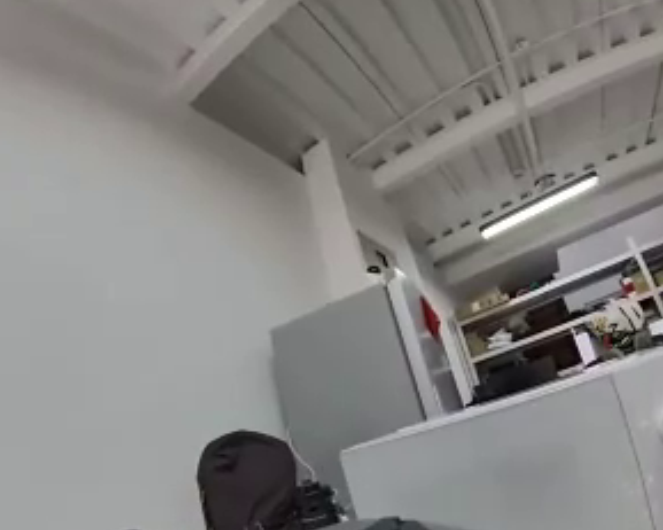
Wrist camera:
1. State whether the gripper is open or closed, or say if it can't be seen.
The gripper's jaws can't be seen clearly, so it isn't possible to tell.
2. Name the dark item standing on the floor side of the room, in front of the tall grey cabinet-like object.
a black backpack
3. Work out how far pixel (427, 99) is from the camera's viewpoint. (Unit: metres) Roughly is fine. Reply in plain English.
The picture puts pixel (427, 99) at a depth of 2.2 m.
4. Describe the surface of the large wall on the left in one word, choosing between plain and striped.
plain
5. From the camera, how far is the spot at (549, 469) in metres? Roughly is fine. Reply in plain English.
The spot at (549, 469) lies at roughly 0.3 m from the camera.
